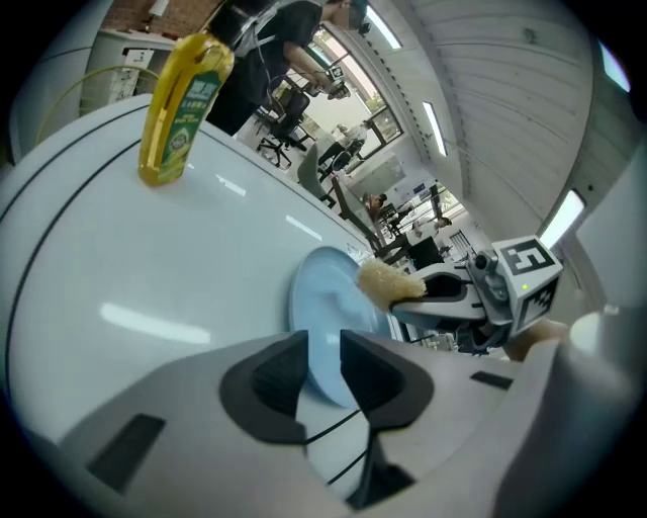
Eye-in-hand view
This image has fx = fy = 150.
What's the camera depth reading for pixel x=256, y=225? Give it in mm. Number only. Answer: 206
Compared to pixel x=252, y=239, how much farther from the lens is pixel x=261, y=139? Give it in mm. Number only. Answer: 1895
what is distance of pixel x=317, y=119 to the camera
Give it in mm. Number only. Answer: 3020
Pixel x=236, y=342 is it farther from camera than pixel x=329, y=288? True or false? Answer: false
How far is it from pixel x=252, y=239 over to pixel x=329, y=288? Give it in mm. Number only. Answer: 144
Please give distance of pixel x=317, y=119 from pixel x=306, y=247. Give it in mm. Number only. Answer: 4381
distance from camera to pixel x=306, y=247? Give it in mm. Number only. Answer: 278
